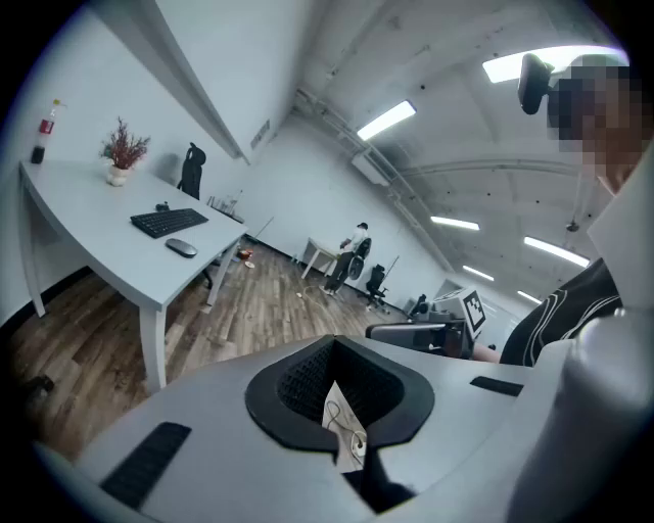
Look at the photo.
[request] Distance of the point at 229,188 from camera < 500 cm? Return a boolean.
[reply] true
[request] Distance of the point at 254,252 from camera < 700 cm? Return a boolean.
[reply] true
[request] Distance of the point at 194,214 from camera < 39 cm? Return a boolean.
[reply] false
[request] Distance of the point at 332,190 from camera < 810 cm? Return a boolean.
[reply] true
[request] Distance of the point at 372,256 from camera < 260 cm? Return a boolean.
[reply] false
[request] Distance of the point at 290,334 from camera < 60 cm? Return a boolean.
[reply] false
